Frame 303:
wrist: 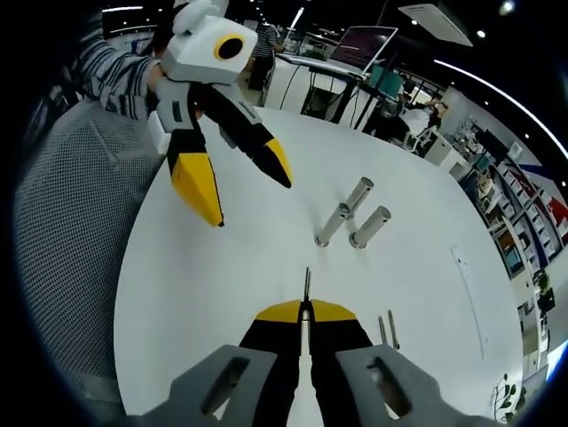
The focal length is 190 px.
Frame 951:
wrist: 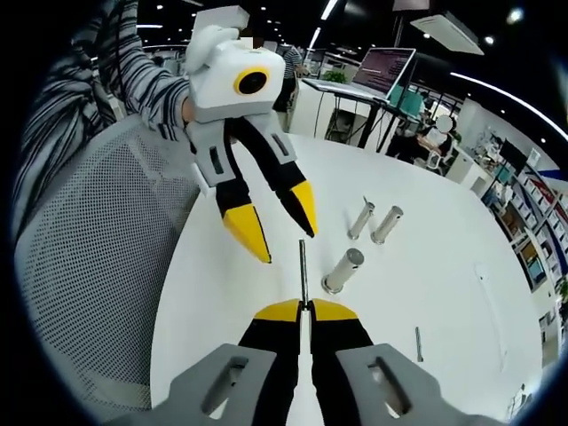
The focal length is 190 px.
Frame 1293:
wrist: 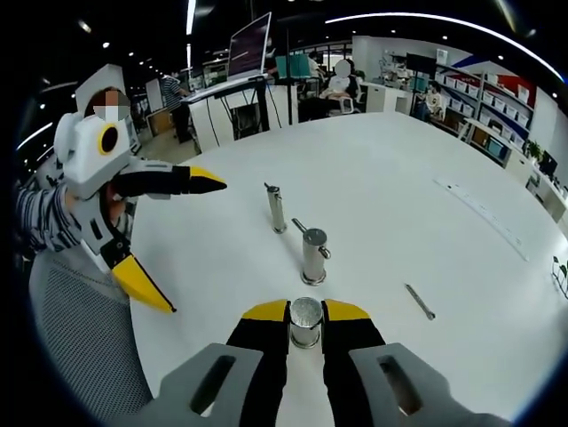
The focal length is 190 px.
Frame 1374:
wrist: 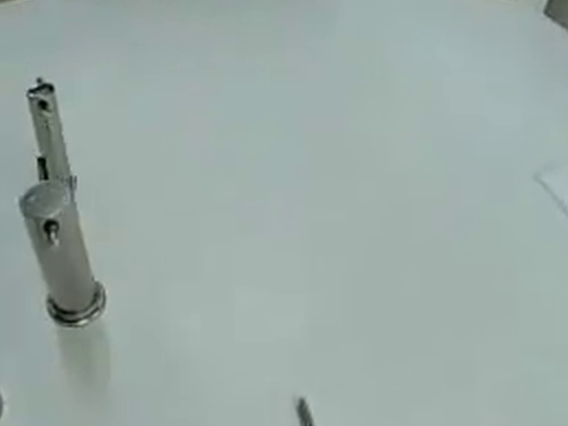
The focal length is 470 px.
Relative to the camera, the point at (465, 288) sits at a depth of 0.233 m.
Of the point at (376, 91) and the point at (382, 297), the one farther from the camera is the point at (376, 91).
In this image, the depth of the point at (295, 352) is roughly 0.190 m.
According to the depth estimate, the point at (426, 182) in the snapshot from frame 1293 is 0.308 m from the camera.
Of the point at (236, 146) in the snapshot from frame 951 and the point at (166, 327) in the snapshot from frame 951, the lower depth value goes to the point at (166, 327) in the snapshot from frame 951.
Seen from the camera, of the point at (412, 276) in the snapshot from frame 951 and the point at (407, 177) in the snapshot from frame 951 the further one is the point at (407, 177) in the snapshot from frame 951.
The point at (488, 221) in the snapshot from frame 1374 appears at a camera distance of 0.278 m.
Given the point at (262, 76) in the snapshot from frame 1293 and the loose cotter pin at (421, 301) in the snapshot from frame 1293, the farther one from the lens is the point at (262, 76) in the snapshot from frame 1293.
